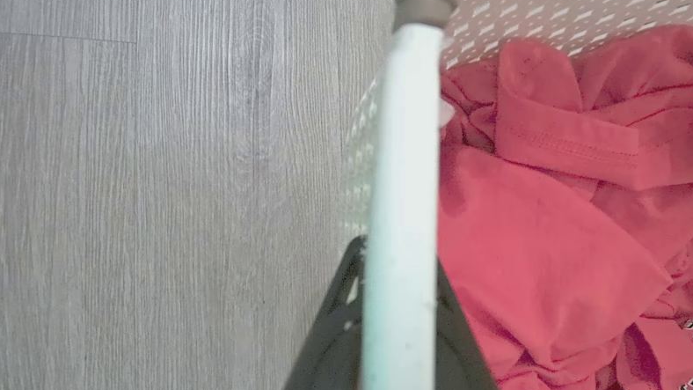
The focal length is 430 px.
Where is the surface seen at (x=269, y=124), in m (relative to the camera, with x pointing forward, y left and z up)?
(0.424, 0.073, 0.068)

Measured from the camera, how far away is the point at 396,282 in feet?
0.211

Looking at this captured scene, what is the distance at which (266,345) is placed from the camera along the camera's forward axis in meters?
0.398

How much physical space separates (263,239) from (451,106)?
10.54 inches

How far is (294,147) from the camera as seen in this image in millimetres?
425

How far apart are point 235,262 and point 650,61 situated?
348mm

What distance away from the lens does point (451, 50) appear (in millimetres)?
177

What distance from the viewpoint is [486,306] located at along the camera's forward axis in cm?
16.4

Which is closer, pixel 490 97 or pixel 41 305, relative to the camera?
pixel 490 97

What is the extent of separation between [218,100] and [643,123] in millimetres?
351

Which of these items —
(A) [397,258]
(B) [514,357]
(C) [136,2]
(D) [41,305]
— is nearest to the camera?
(A) [397,258]

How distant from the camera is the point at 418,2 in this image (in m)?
0.082

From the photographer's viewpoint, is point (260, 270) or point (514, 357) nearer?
point (514, 357)

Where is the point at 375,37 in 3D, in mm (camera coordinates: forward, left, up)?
(461, -32, 170)

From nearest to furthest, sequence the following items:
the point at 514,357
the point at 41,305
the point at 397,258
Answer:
the point at 397,258 < the point at 514,357 < the point at 41,305

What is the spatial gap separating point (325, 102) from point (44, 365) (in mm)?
323

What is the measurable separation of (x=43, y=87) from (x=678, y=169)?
463 mm

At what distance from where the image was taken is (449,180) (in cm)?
17.7

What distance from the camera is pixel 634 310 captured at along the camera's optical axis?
6.86 inches

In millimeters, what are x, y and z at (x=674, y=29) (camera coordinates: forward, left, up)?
(165, -140, 72)

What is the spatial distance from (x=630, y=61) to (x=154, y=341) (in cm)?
39.7

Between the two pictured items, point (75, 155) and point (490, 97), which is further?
point (75, 155)

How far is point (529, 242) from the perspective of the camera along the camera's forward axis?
17.2cm
